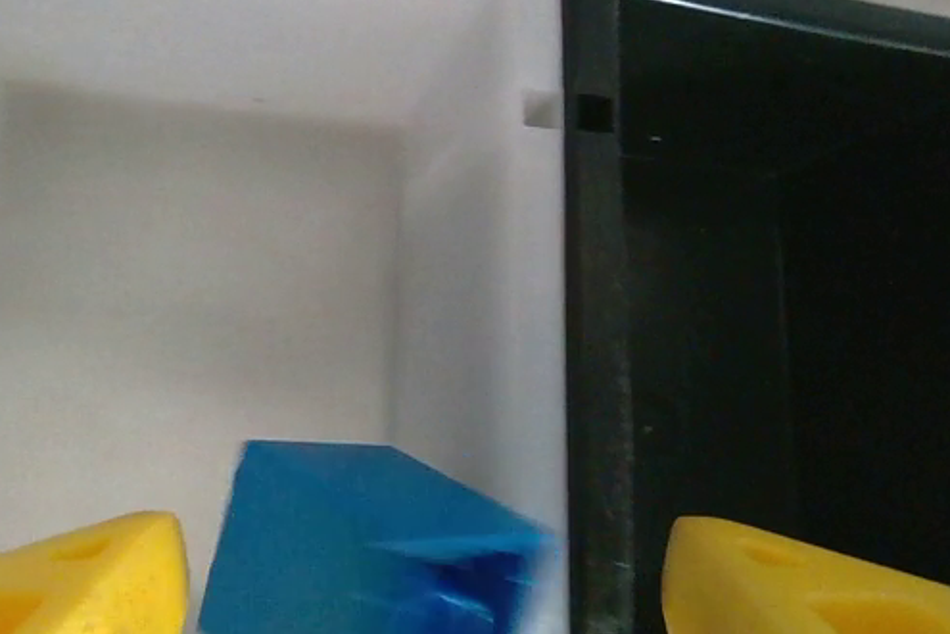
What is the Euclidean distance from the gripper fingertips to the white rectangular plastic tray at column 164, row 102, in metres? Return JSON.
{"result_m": 0.134}
